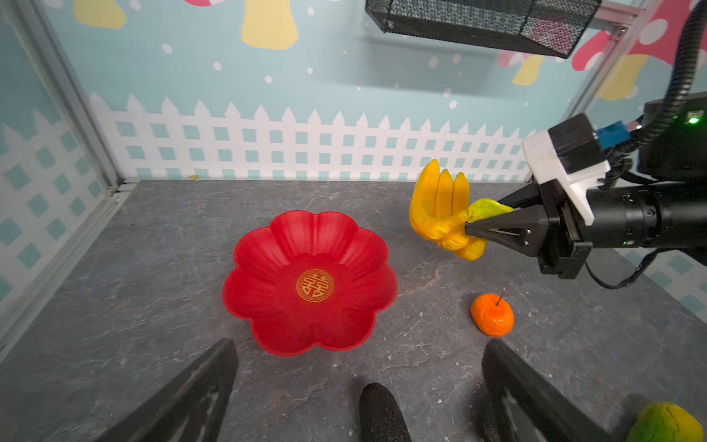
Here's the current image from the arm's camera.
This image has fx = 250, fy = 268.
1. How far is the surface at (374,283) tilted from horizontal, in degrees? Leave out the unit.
44
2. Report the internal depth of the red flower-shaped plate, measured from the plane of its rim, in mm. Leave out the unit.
46
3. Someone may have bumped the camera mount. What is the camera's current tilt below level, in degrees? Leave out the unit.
40
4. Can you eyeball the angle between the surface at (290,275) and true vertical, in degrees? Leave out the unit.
87
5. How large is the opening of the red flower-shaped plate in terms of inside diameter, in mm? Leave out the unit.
233
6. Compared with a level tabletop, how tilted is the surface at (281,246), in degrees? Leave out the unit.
43
